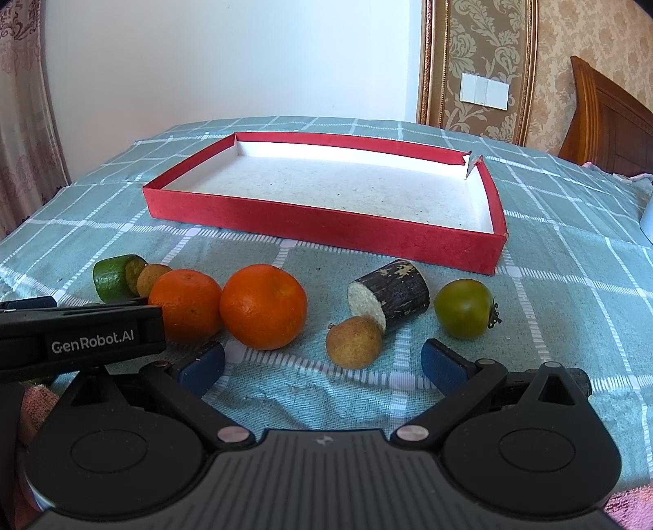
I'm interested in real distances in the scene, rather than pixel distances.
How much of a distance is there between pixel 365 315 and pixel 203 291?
0.279 ft

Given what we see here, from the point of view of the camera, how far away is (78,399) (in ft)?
0.201

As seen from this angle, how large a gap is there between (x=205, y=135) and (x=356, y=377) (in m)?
0.539

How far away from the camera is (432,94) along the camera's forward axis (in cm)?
68.6

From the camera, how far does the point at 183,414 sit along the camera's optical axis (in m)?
0.061

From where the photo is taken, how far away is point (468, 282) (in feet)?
0.499

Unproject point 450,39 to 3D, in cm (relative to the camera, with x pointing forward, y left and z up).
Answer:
(58.4, -33.9, 62.5)

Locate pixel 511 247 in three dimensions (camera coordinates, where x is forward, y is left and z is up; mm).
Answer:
(228, -162, 22)

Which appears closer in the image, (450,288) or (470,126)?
(450,288)

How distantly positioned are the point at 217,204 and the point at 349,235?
4.21 inches

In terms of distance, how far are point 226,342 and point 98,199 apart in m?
0.326

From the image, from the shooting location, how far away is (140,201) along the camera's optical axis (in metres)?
0.302

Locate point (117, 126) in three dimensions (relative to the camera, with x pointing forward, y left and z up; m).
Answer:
(0.727, 0.660, 0.469)

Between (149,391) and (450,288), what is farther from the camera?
(450,288)

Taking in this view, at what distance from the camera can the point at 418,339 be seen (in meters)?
0.160

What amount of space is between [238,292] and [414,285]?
87 mm

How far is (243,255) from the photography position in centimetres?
21.9

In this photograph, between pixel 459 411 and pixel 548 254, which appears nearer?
pixel 459 411

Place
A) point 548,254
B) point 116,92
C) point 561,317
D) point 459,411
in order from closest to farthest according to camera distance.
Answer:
point 459,411 < point 561,317 < point 548,254 < point 116,92

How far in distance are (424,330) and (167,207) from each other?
0.768ft

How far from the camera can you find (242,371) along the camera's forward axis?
0.143 m

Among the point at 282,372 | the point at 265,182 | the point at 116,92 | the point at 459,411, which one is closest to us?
the point at 459,411

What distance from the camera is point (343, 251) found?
8.71 inches
